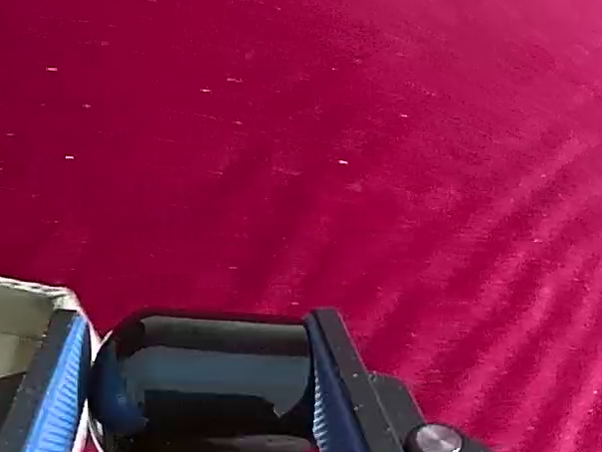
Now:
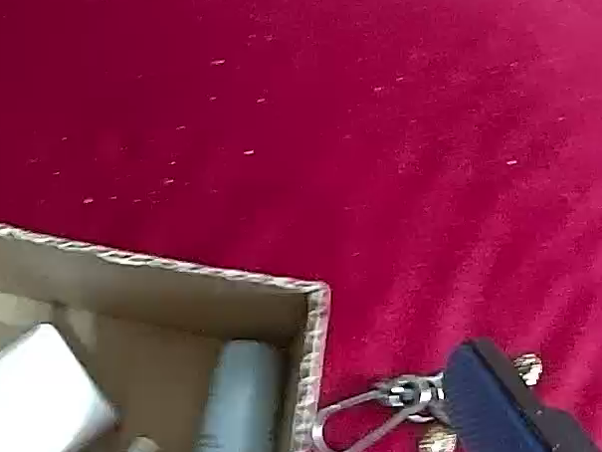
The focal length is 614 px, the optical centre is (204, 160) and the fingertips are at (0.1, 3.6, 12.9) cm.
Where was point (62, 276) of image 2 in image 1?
out of view
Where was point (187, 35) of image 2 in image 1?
[25, 43]
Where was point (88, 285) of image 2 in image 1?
out of view
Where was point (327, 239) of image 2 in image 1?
[136, 243]
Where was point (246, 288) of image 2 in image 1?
[0, 293]
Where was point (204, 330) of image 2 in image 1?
[6, 328]
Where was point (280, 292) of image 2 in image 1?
[27, 296]
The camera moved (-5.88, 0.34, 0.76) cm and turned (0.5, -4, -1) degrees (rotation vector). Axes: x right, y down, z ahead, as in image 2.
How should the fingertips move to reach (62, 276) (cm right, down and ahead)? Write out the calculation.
Match in image 1: out of view, so can't triangulate
Depth by eye ≈ 19.1 cm
Right of the camera ≈ -4.6 cm
Down from the camera ≈ 3.7 cm
Offset = (right, down, depth) - fingertips = (-4.6, 3.7, 19.1) - (0.1, 3.6, 12.9) = (-4.7, 0.1, 6.2) cm
Would the fingertips close on that exact spot? no
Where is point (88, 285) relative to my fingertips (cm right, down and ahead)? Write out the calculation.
Match in image 1: out of view, so can't triangulate
Depth by eye ≈ 19.5 cm
Right of the camera ≈ -3.8 cm
Down from the camera ≈ 4.1 cm
Offset = (right, down, depth) - fingertips = (-3.8, 4.1, 19.5) - (0.1, 3.6, 12.9) = (-3.9, 0.5, 6.6) cm
Would the fingertips close on that exact spot? no
